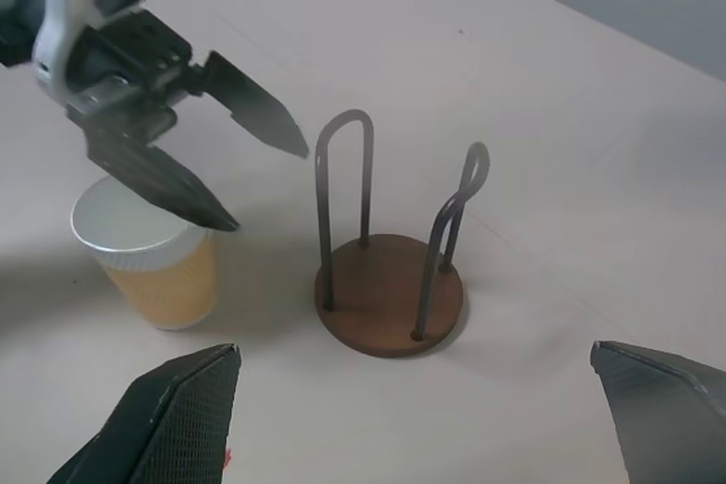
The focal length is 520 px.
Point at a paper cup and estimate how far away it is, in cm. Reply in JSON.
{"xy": [154, 254], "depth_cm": 26.8}
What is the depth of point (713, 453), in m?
0.068
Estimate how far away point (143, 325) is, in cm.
34.0
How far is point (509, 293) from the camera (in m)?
0.368
